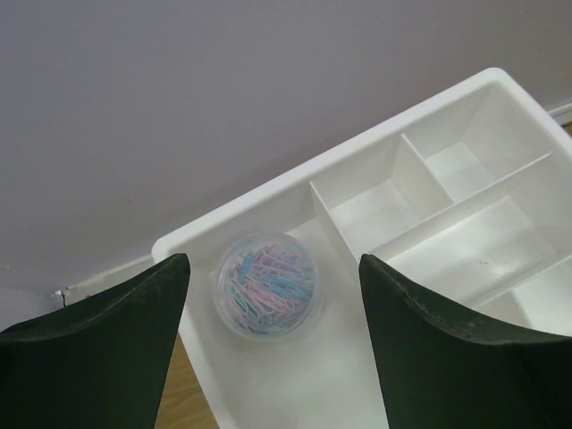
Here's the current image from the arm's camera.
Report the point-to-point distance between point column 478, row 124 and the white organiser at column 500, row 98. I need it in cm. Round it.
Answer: About 3 centimetres apart.
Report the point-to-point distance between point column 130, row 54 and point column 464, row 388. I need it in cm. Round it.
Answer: About 25 centimetres apart.
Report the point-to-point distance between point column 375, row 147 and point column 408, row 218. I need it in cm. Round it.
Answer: About 6 centimetres apart.
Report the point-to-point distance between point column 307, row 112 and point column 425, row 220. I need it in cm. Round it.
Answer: About 19 centimetres apart.
